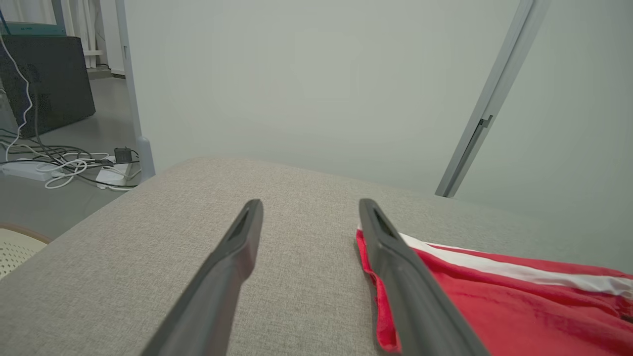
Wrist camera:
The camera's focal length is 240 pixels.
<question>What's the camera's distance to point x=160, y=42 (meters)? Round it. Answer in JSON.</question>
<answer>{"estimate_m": 0.63}</answer>
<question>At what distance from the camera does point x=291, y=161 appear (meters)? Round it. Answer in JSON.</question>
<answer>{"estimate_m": 0.76}</answer>
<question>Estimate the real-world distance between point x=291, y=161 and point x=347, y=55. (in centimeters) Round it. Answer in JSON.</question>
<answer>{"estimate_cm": 34}</answer>
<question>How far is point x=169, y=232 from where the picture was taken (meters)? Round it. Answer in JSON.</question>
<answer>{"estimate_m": 0.27}</answer>
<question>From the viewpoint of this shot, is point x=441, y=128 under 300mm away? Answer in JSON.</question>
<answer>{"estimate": false}</answer>
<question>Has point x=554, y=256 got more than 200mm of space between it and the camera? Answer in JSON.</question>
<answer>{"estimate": true}</answer>
